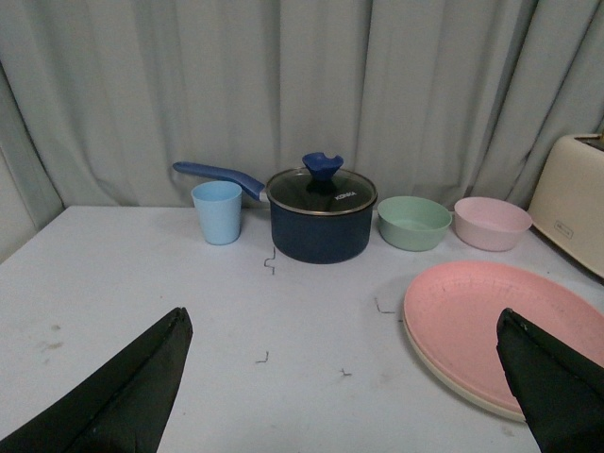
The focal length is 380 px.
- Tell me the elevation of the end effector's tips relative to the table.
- 26.1 centimeters
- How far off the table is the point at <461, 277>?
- 2.1 centimeters
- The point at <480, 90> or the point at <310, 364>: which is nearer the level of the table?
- the point at <310, 364>
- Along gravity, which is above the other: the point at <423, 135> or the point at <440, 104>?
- the point at <440, 104>
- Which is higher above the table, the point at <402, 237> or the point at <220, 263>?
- the point at <402, 237>
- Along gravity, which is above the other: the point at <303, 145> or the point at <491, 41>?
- the point at <491, 41>
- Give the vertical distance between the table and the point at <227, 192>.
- 7.0 centimeters
